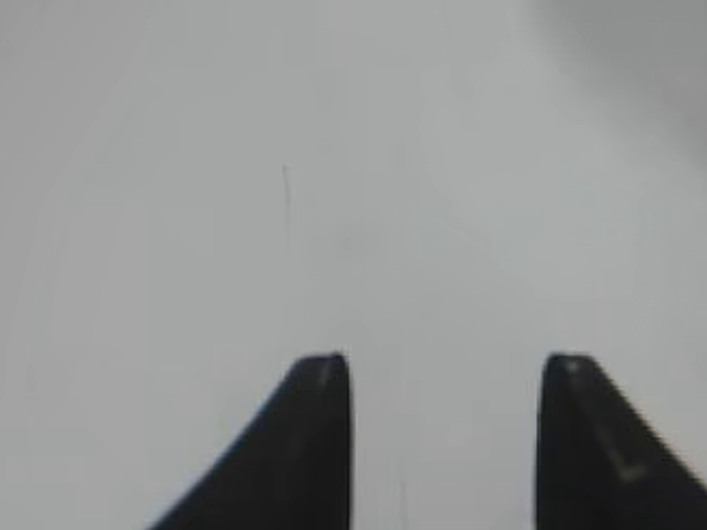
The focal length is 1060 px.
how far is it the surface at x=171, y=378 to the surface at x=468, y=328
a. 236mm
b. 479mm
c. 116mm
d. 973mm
c. 116mm
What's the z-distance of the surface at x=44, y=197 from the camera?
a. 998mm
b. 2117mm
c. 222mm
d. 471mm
d. 471mm
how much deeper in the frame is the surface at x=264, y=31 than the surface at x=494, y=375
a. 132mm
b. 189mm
a. 132mm
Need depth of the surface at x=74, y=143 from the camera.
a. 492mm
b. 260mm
a. 492mm
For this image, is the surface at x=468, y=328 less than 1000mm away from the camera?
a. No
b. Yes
b. Yes
